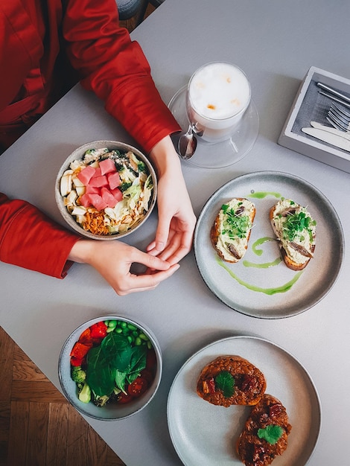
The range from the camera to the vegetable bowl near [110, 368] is 890 millimetres.
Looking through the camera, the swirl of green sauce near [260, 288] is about 952 millimetres away.
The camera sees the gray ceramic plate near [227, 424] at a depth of 943 millimetres.
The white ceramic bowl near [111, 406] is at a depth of 920 millimetres.
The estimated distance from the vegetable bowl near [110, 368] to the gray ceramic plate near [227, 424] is 218 millimetres.
